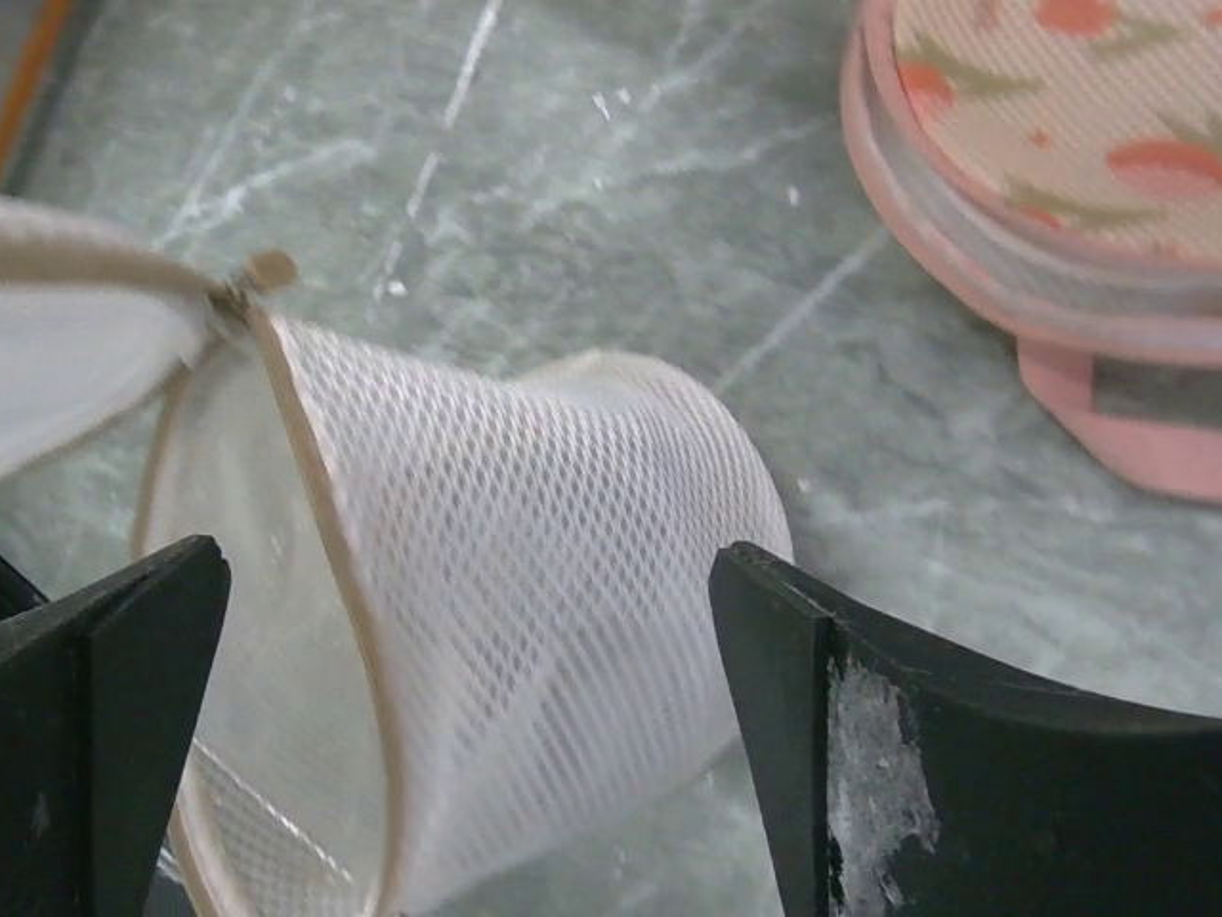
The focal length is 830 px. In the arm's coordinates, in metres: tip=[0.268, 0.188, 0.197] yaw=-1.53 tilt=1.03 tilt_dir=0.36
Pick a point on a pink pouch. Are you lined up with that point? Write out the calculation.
Pink pouch: at (1066, 132)
Spot straight below the gripper: (580, 550)
Gap right in the picture ≈ 0.115 m
Gap up in the picture ≈ 0.124 m
Picture right, in the arm's axes = (cos(yaw), sin(yaw)) = (cos(-1.53), sin(-1.53)) = (0.041, -0.999)
Picture up, in the arm's axes = (-sin(yaw), cos(yaw)) = (0.999, 0.041)
Move = gap right * picture right + gap up * picture up = 0.115 * (0.041, -0.999) + 0.124 * (0.999, 0.041) = (0.129, -0.110) m
Target = tip + move = (0.268, 0.188) + (0.129, -0.110) = (0.397, 0.078) m
Distance to move = sqrt(0.129^2 + (-0.110)^2) = 0.170 m
Lined up (within 0.02 m)? 0.170 >= 0.02, so no
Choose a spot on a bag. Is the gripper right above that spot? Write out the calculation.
Bag: at (470, 524)
Spot straight below the gripper: (580, 550)
Gap right in the picture ≈ -0.013 m
Gap up in the picture ≈ 0.007 m
Picture right, in the arm's axes = (cos(yaw), sin(yaw)) = (cos(-1.53), sin(-1.53)) = (0.041, -0.999)
Picture up, in the arm's axes = (-sin(yaw), cos(yaw)) = (0.999, 0.041)
Move = gap right * picture right + gap up * picture up = -0.013 * (0.041, -0.999) + 0.007 * (0.999, 0.041) = (0.006, 0.013) m
Target = tip + move = (0.268, 0.188) + (0.006, 0.013) = (0.274, 0.201) m
Distance to move = sqrt(0.006^2 + 0.013^2) = 0.014 m
Lined up (within 0.02 m)? 0.014 < 0.02, so yes
